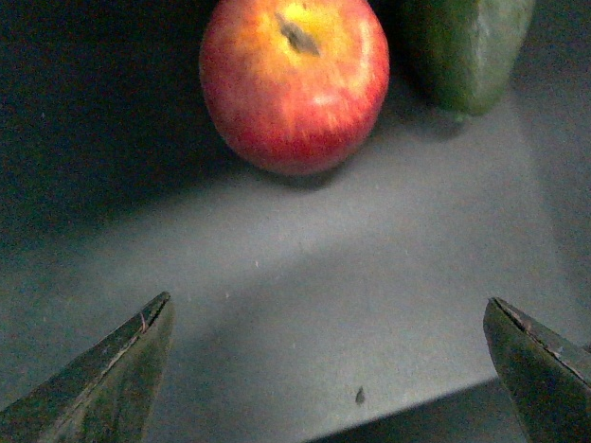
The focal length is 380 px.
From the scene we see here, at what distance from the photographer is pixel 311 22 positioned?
126 millimetres

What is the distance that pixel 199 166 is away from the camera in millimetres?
192

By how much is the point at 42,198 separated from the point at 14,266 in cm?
3.6

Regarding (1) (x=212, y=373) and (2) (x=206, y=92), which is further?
(1) (x=212, y=373)

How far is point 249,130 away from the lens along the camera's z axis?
5.17 inches

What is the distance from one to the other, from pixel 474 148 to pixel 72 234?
21.3 cm

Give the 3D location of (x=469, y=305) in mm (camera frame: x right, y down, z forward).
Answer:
(91, 44, 196)

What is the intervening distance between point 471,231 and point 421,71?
3.40 inches

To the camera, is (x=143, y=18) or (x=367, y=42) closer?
(x=367, y=42)

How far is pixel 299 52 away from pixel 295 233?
0.303 ft

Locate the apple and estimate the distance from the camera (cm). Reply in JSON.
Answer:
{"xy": [295, 78], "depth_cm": 12.3}

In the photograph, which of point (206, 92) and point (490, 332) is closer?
point (490, 332)

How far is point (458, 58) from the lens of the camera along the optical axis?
15.6 centimetres

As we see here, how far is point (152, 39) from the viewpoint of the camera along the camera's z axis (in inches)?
7.69

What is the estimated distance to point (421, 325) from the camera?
0.637 feet

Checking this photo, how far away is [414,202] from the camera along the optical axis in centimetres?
19.8

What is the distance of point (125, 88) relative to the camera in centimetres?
19.4

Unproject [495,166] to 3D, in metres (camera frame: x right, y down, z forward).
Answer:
(0.108, -0.030, 0.202)
